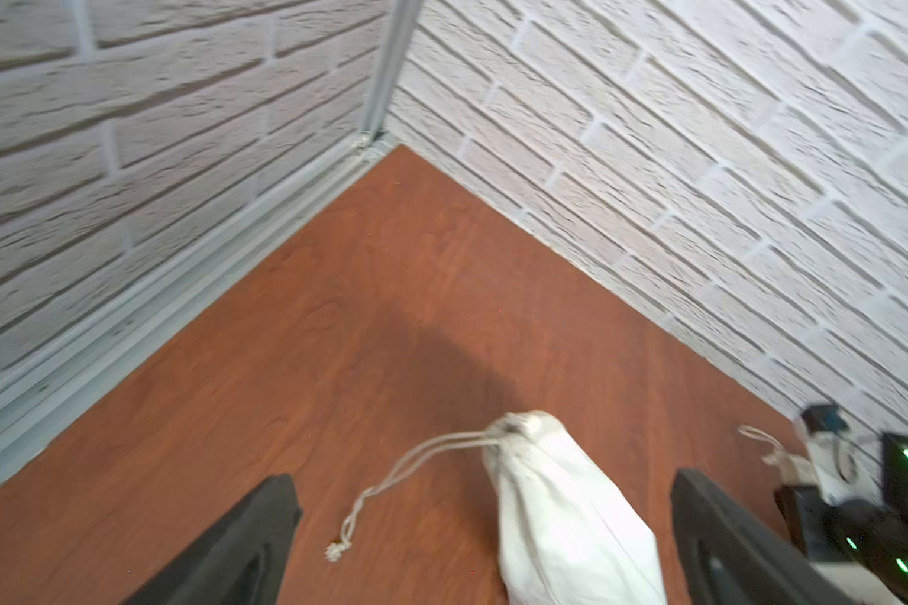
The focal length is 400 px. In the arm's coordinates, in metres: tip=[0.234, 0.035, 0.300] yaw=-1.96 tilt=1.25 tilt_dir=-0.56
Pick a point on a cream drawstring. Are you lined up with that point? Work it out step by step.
Cream drawstring: at (441, 443)
Where the gripper would land if lowered straight down: (304, 594)
Gap right in the image ~ 0.097 m
Gap up in the image ~ 0.112 m
Image right, in the arm's axes = (cos(yaw), sin(yaw)) = (cos(-1.96), sin(-1.96)) = (-0.379, -0.925)
Image up, in the arm's axes = (-sin(yaw), cos(yaw)) = (0.925, -0.379)
Move = gap right * image right + gap up * image up = 0.097 * (-0.379, -0.925) + 0.112 * (0.925, -0.379) = (0.067, -0.132) m
Goal = tip + move = (0.234, 0.035) + (0.067, -0.132) = (0.301, -0.097) m
Distance to move = sqrt(0.067**2 + (-0.132)**2) = 0.148 m
Lined up (within 0.02 m)? 0.148 >= 0.02, so no
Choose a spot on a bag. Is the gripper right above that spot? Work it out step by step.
Bag: at (575, 539)
Where the gripper would land if lowered straight down: (304, 594)
Gap right in the image ~ 0.147 m
Gap up in the image ~ 0.023 m
Image right, in the arm's axes = (cos(yaw), sin(yaw)) = (cos(-1.96), sin(-1.96)) = (-0.379, -0.925)
Image up, in the arm's axes = (-sin(yaw), cos(yaw)) = (0.925, -0.379)
Move = gap right * image right + gap up * image up = 0.147 * (-0.379, -0.925) + 0.023 * (0.925, -0.379) = (-0.034, -0.145) m
Goal = tip + move = (0.234, 0.035) + (-0.034, -0.145) = (0.200, -0.110) m
Distance to move = sqrt((-0.034)**2 + (-0.145)**2) = 0.149 m
Lined up (within 0.02 m)? 0.149 >= 0.02, so no
